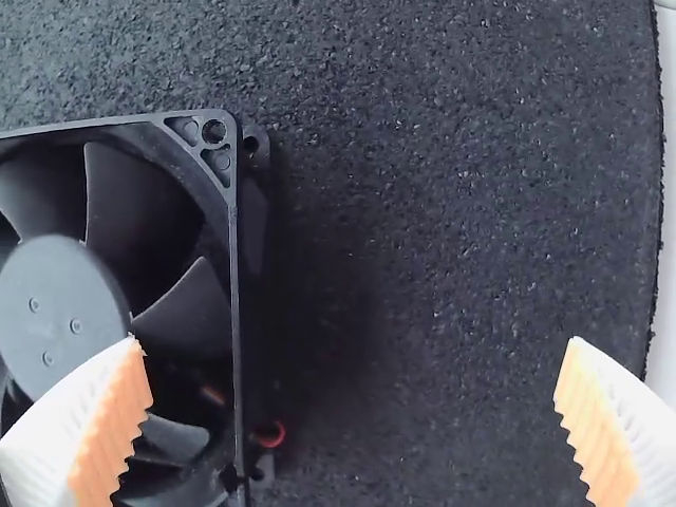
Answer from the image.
> depth from camera for the spot at (541, 217)
Report lengths in millimeters.
Depth: 134 mm.
> For the spot at (206, 171) and the spot at (429, 388), which is farther from the camera?
I think the spot at (429, 388).
> is the spot at (54, 298) further away than 190 mm from cam
Return a boolean.
false
> Are the camera and the spot at (531, 382) separated by more than 320 mm? Return a boolean.
false
